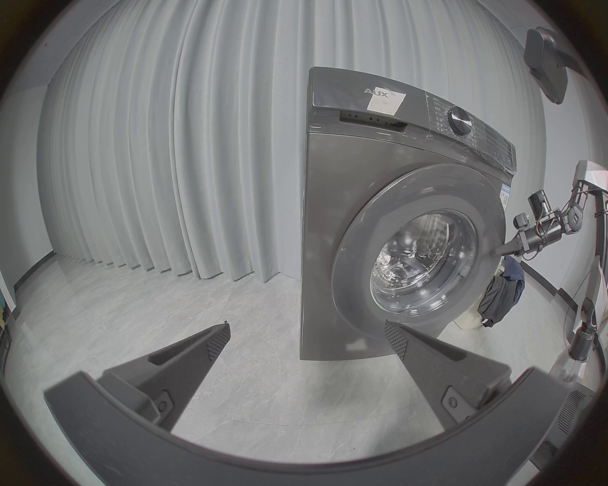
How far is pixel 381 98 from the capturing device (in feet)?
0.657

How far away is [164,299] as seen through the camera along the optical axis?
2.524ft

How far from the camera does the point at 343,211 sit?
0.300 metres

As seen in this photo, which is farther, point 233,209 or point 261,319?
point 233,209

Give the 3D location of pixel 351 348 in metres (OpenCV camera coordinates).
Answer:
(0.168, 0.369, 0.505)

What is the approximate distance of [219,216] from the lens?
0.793 m

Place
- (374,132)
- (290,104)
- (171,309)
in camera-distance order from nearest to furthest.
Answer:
(374,132) → (290,104) → (171,309)

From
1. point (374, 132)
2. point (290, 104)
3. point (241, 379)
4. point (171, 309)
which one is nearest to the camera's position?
point (374, 132)

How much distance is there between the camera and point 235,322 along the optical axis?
0.706m

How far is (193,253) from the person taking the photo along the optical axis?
33.87 inches

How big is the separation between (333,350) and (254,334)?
1.175ft

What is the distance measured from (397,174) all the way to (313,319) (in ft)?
1.321

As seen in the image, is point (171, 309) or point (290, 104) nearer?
point (290, 104)

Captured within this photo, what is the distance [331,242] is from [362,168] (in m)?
0.151

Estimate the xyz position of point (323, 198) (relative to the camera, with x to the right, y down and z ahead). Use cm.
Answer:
(3.6, -8.0, 29.0)

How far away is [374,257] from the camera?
31.9 cm

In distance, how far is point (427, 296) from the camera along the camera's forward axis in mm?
409

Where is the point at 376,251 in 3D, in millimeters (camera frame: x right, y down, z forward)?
(144, 16, 313)

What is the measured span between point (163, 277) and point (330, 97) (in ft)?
4.445

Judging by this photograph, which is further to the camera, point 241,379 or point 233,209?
point 233,209

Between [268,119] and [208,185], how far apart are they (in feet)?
1.471

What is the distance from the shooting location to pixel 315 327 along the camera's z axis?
1.468 ft

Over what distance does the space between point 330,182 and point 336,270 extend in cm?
16.6
